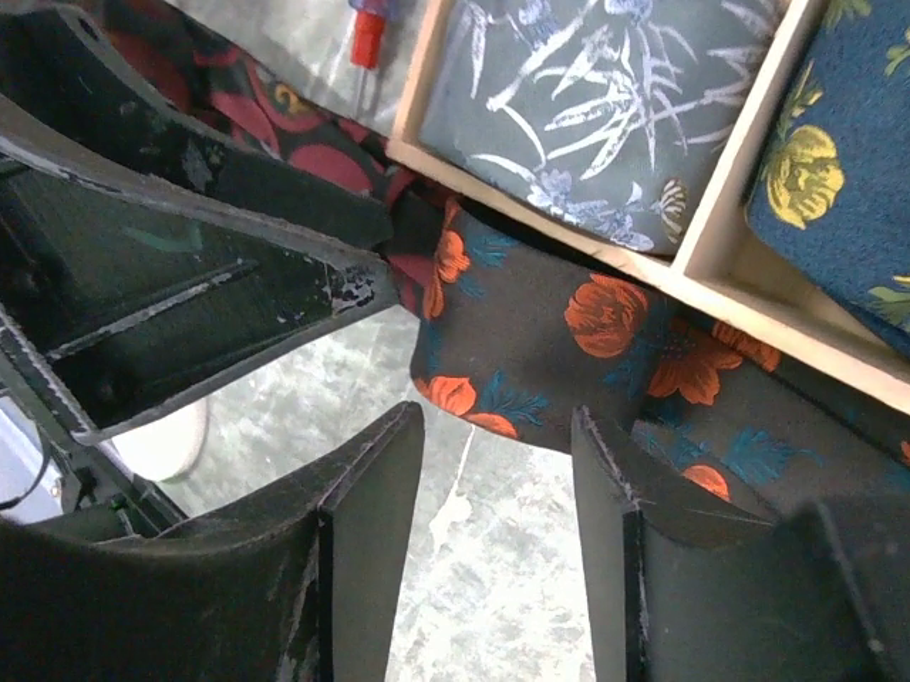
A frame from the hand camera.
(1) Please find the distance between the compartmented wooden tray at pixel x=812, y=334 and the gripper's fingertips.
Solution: The compartmented wooden tray at pixel x=812, y=334 is located 8.0 cm from the end effector's fingertips.
